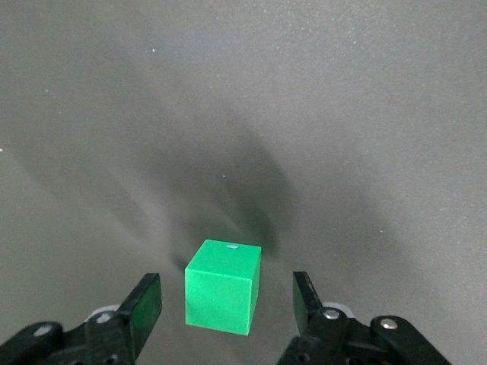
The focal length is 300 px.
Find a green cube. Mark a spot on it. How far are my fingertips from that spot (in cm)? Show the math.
Where the fingertips would meet: at (227, 297), depth ≈ 16.4 cm
Green cube: at (221, 287), depth ≈ 14.7 cm
Forward = object depth - fingertip depth = 14.7 - 16.4 = -1.7 cm
Right of the fingertips ≈ -0.2 cm
Down from the fingertips ≈ -1.1 cm
Straight-line distance = sqrt(forward^2 + right^2 + down^2) = sqrt((-1.7)^2 + (-0.2)^2 + (-1.1)^2) = 2.0 cm
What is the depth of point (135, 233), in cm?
19.0
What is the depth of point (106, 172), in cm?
18.1
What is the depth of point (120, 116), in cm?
16.9
